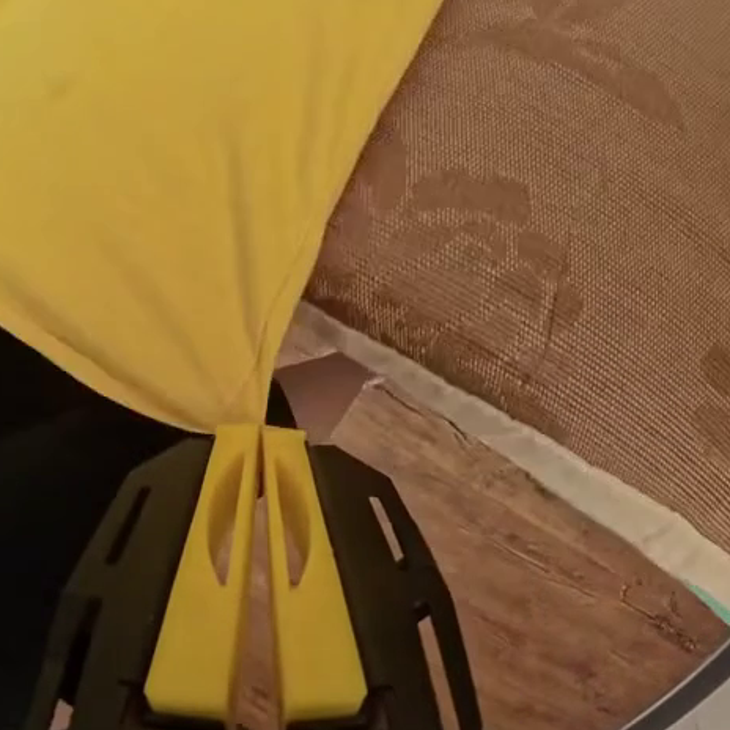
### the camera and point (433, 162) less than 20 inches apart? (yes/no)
yes

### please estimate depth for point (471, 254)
9.2 inches

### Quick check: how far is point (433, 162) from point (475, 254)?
2.2 inches

